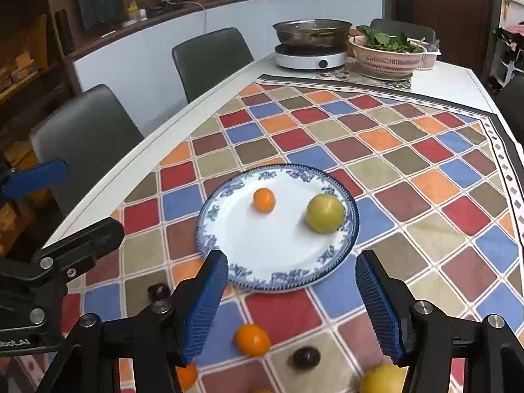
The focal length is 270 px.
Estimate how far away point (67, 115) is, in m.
0.63
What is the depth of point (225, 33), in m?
0.95
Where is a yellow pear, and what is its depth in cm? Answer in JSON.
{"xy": [382, 387], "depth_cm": 16.4}
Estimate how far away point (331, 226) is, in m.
0.32
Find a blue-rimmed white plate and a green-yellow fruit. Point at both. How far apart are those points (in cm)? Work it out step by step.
Blue-rimmed white plate: at (270, 248), depth ~ 32.5 cm
Green-yellow fruit: at (325, 212), depth ~ 31.9 cm
Offset across the image ~ 8.1 cm
Depth offset = 32.5 - 31.9 = 0.6 cm
Straight-line distance = sqrt(offset across the image**2 + depth offset**2) = sqrt(8.1**2 + 0.6**2) = 8.1 cm
